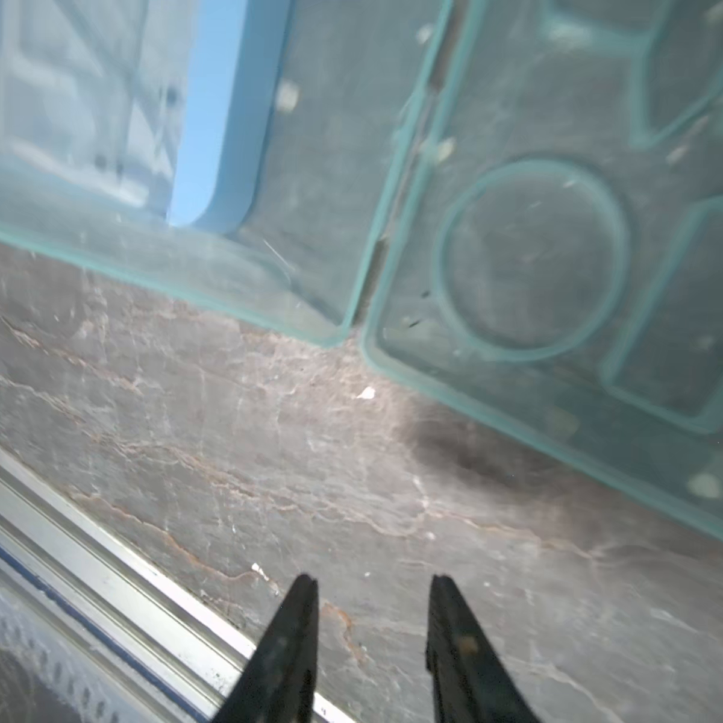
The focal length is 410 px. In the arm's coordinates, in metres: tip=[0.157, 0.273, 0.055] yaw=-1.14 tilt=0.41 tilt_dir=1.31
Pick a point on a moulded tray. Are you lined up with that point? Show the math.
Moulded tray: at (678, 282)
Going straight down, the gripper lands at: (424, 493)
Gap right in the image: about 0.064 m
Gap up in the image: about 0.067 m
Image right, in the arm's axes = (cos(yaw), sin(yaw)) = (cos(-1.14), sin(-1.14)) = (0.418, -0.909)
Image up, in the arm's axes = (-sin(yaw), cos(yaw)) = (0.909, 0.418)
Move = gap right * image right + gap up * image up = 0.064 * (0.418, -0.909) + 0.067 * (0.909, 0.418) = (0.088, -0.030) m
Goal = tip + move = (0.157, 0.273) + (0.088, -0.030) = (0.245, 0.243) m
Length of the move = sqrt(0.088^2 + (-0.030)^2) = 0.093 m
Lined up (within 0.02 m)? 0.093 >= 0.02, so no
